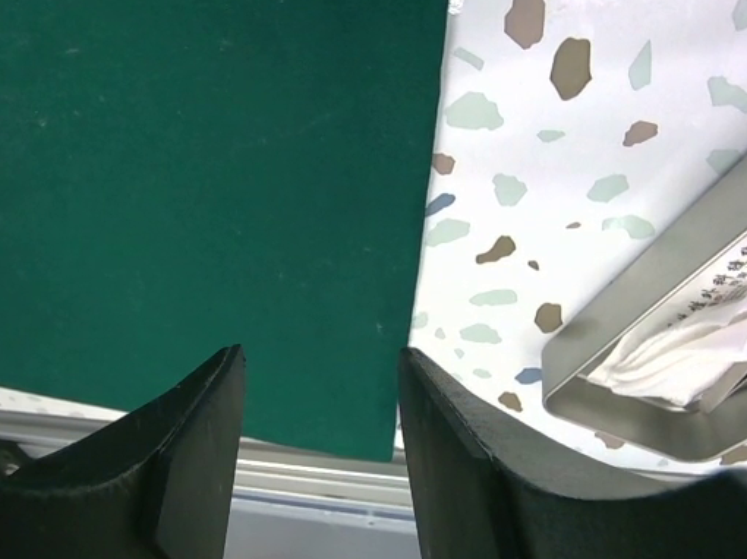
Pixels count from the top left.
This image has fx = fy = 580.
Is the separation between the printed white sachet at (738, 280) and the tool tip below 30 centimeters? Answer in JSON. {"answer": true}
